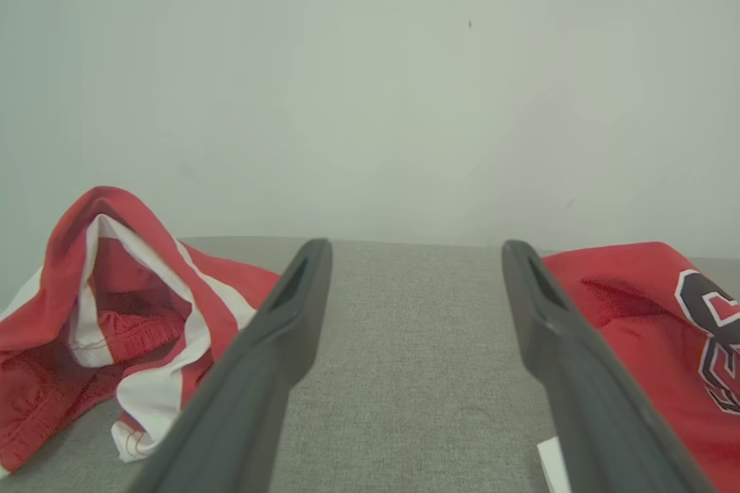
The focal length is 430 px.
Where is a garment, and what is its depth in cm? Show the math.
Location: (117, 325)
Edge pixels: (27, 459), (175, 240)
Apparent size = √((175 - 27)² + (459 - 240)²) = 264 px
Real size ≈ 14.0 cm
Distance = focal length × real size / apparent size = 430 × 14.0 / 264 = 22.8 cm
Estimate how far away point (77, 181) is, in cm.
65.2
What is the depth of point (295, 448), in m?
0.246
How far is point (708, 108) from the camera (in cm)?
59.9
